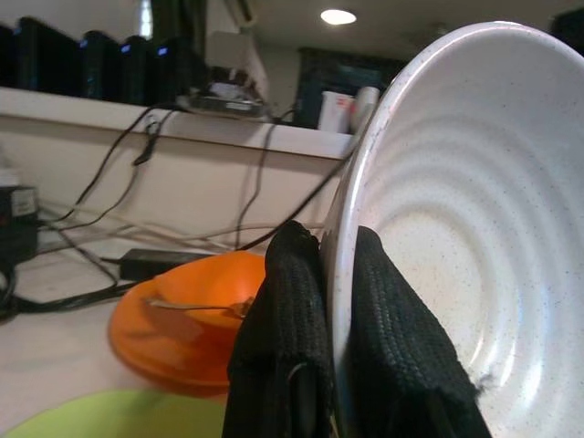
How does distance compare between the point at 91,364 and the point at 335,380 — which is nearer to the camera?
the point at 335,380

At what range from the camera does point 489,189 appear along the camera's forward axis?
155mm

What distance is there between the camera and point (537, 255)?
6.29 inches

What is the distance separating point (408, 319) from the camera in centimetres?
6.1

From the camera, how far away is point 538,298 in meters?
0.159

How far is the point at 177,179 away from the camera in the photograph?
57.5cm

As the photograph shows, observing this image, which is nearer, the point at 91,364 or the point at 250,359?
the point at 250,359

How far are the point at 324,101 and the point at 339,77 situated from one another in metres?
0.044

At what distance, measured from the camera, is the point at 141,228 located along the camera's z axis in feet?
1.876

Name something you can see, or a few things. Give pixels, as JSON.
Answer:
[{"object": "orange bowl", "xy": [196, 300]}]

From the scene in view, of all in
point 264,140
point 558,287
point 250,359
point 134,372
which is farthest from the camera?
point 264,140

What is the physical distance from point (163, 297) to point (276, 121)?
0.295 m

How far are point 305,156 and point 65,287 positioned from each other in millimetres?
369

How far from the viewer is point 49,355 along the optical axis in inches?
13.34

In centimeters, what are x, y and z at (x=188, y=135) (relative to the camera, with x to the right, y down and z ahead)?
(-15.6, -13.3, 53.8)

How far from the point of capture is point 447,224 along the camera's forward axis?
0.153 m

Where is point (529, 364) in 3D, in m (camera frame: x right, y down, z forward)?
(0.098, 0.057, 0.152)

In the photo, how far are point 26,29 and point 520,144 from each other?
73.2 cm
